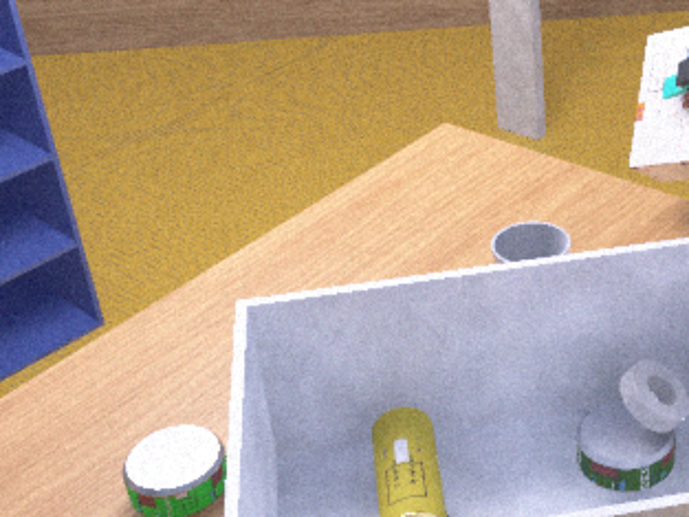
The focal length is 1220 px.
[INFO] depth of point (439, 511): 0.971 m
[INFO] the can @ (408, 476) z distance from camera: 0.994 m
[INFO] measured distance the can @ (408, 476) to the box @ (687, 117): 0.535 m
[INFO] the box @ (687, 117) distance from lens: 1.278 m
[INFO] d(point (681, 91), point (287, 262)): 0.474 m
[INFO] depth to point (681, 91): 1.254 m
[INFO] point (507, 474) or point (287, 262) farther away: point (287, 262)
